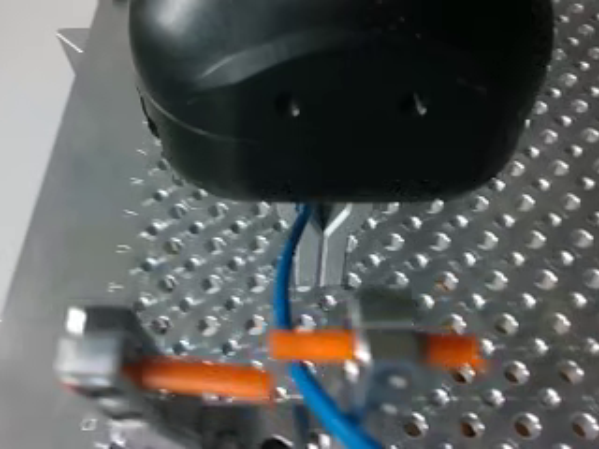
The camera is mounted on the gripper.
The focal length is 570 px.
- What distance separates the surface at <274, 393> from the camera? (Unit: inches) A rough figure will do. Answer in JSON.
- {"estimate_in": 9}
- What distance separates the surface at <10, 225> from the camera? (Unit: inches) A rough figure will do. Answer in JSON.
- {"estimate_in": 11}
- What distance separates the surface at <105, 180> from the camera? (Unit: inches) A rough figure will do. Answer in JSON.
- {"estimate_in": 11}
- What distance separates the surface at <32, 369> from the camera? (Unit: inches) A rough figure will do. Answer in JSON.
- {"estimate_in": 9}
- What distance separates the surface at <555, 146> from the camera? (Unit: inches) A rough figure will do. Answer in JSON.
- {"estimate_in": 11}
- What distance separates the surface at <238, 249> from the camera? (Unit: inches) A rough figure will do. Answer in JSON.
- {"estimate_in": 10}
